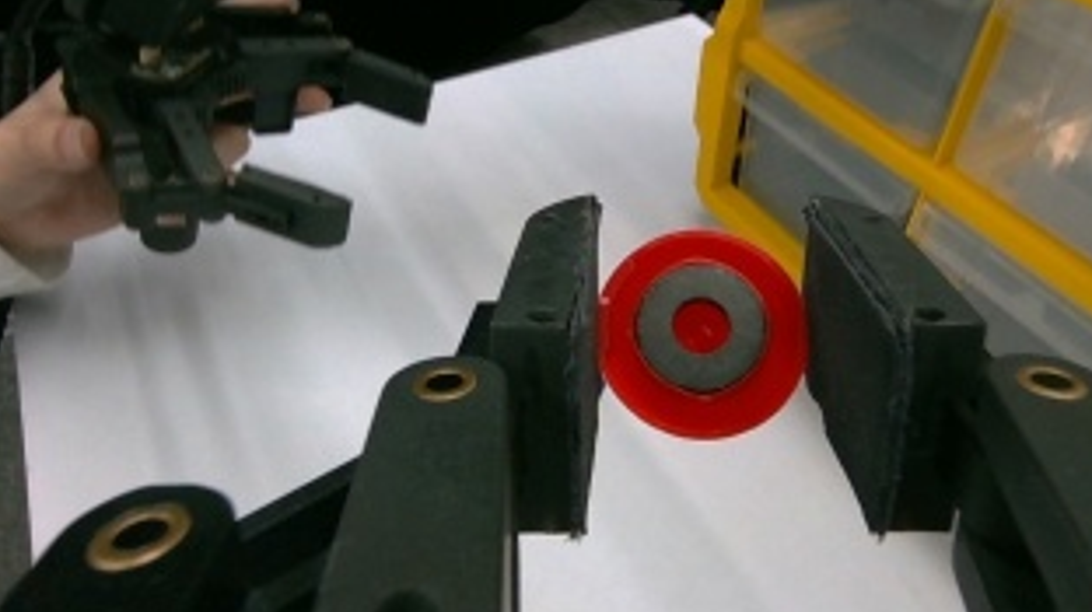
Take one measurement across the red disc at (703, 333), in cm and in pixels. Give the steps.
Actual size ≈ 2.6 cm
Edge pixels: (703, 232), (703, 435)
Size in the image = 435 - 232 = 203 px
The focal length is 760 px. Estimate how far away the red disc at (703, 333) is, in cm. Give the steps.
Depth = focal length × actual size / size in the image = 760 × 2.6 / 203 = 9.7 cm
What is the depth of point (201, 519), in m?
0.056
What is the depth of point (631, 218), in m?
0.454
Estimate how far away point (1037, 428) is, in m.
0.061
